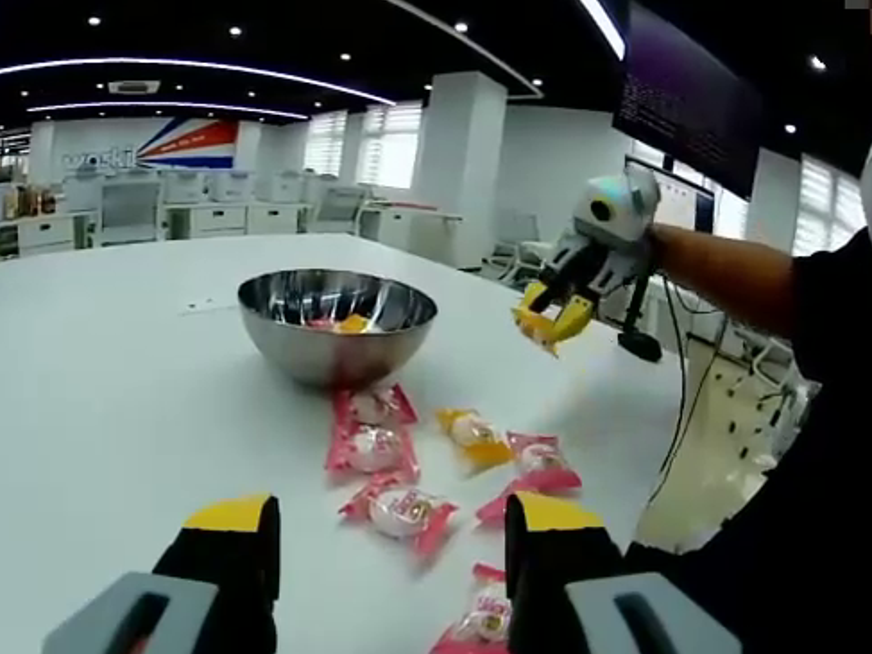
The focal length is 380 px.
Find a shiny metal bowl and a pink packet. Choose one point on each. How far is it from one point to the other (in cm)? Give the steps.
Shiny metal bowl: pixel (292, 307), depth ≈ 42.1 cm
Pink packet: pixel (400, 509), depth ≈ 21.2 cm
Gap across the image ≈ 17.6 cm
Depth gap = 42.1 − 21.2 = 20.9 cm
Straight-line distance = √(gap across the image² + depth gap²) = √(17.6² + 20.9²) = 27.3 cm
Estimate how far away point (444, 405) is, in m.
0.373
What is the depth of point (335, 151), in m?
5.852
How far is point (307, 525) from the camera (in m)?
0.210
